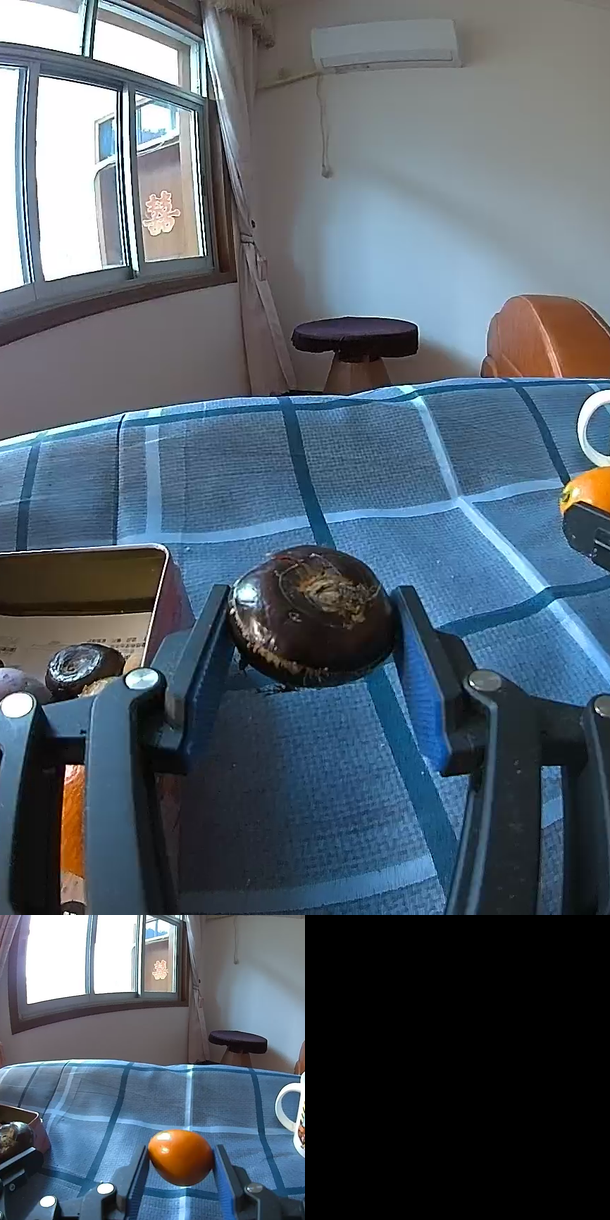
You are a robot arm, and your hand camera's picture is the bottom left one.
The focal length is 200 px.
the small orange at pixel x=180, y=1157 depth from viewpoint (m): 0.10
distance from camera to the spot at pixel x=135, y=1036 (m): 1.77
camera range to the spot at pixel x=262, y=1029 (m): 2.07
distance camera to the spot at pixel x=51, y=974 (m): 1.16
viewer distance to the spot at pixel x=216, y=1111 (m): 0.26
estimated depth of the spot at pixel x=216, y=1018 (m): 2.41
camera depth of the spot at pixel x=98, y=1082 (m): 0.32
